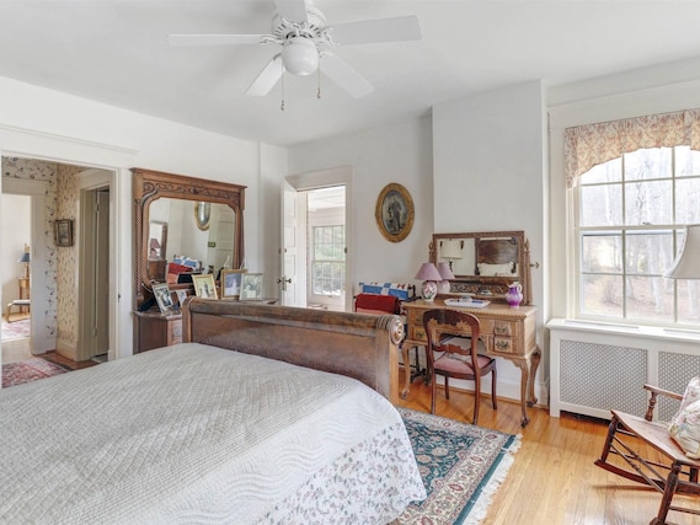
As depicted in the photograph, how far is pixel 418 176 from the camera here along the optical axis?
377cm

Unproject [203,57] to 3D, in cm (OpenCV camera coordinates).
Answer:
(-99, -139, 252)

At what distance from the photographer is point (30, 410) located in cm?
130

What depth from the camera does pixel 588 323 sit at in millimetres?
2805

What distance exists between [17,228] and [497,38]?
919cm

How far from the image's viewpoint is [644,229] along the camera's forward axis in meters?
2.76

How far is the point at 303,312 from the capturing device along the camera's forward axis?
1.77 m

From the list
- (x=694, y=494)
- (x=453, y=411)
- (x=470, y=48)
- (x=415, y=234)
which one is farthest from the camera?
(x=415, y=234)

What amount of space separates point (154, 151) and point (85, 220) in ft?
4.57

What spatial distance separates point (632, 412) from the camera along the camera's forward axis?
2.52 m

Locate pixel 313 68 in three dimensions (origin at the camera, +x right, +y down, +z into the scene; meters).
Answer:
(-0.19, -1.01, 1.93)

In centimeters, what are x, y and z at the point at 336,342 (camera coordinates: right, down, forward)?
(-6, 36, 168)

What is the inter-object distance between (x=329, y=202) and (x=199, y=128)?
9.01 feet

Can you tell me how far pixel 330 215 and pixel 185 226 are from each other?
127 inches

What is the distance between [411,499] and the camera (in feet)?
4.98

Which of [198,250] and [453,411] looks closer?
[453,411]

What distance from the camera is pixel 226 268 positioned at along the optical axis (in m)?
4.14

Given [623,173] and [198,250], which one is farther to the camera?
[198,250]

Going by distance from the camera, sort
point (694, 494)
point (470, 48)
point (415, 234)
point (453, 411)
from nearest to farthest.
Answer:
point (694, 494) → point (470, 48) → point (453, 411) → point (415, 234)

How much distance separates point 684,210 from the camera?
263cm

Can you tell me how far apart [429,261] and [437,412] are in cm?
134

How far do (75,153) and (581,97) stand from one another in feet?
13.7

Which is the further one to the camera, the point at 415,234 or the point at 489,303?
the point at 415,234
